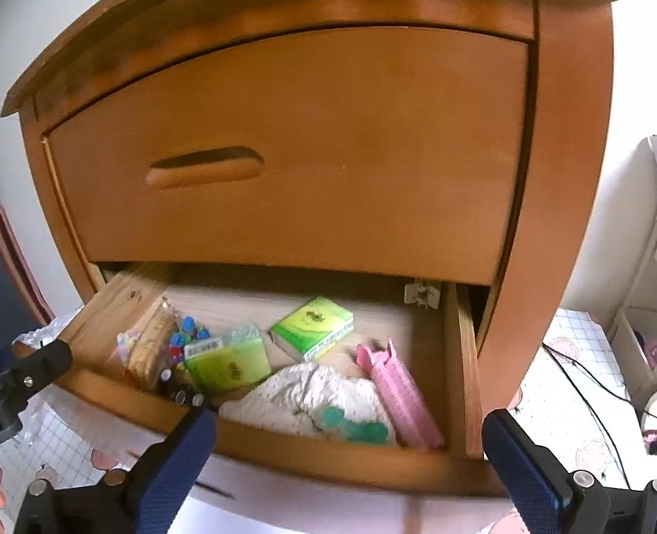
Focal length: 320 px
does the white cloth near [309, 396] exceed 10 centimetres in distance from the camera
Answer yes or no.
=> Yes
Is the surface at [301, 374] further back in the scene than the surface at [158, 529]? Answer yes or no.
=> Yes
The pink hair-roller clip near [401, 391] closer than the surface at [191, 73]? Answer yes or no.
=> No
The yellow snack packet near [150, 347] and the surface at [381, 444]: which of them is farther from the lens?
=> yellow snack packet near [150, 347]
Along the viewing direction, how far away is the surface at [184, 120]? Give it in cm.
=> 17.4
how far is the white cloth near [309, 396] from the pink hair-roller clip near [401, 391] in real life
Give it in cm.
=> 6.6
How far away does the surface at [199, 181] sit from the point where this was shot? Give it in cm.
=> 19.7
